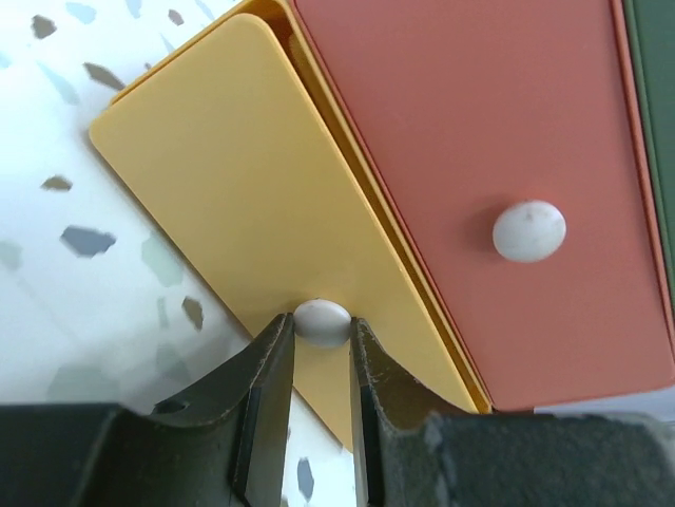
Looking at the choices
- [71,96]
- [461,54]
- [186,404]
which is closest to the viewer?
[186,404]

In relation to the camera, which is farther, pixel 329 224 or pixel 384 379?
pixel 329 224

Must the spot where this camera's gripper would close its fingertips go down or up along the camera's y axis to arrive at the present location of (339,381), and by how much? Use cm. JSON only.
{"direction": "down", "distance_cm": 2.9}

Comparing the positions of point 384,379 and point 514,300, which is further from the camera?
point 514,300

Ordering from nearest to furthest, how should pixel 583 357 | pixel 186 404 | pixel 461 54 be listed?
pixel 186 404 → pixel 461 54 → pixel 583 357

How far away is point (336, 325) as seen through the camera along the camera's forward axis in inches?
5.70

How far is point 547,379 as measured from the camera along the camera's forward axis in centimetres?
16.9

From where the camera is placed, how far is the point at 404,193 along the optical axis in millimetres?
131

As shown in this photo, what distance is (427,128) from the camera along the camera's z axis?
11.8 cm

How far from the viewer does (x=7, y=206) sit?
0.103 m

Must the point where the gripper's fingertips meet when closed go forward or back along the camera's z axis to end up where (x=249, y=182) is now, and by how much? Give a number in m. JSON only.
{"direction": "back", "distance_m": 0.023}

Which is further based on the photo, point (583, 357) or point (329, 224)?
point (583, 357)

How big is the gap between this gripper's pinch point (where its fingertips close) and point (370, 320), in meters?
0.018

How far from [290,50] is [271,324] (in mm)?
82

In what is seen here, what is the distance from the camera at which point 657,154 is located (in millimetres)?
112

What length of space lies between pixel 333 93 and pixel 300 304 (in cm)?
7.3

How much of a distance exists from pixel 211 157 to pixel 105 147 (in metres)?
0.034

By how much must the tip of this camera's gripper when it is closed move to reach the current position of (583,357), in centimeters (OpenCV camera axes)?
(10.1, 1.5, 1.0)

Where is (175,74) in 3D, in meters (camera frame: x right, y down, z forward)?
(-0.046, -0.049, 0.111)

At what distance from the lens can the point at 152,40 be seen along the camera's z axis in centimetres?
17.4

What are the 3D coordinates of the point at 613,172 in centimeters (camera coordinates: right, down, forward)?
(7.7, -2.4, 11.6)

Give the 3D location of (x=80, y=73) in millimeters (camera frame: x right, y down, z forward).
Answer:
(-88, -61, 136)

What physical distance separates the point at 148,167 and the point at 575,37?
0.123m

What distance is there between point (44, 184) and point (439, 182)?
11.3 cm

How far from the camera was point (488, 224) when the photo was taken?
0.131m

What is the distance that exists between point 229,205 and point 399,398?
0.083 m

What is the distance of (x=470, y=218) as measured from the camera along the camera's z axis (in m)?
0.132
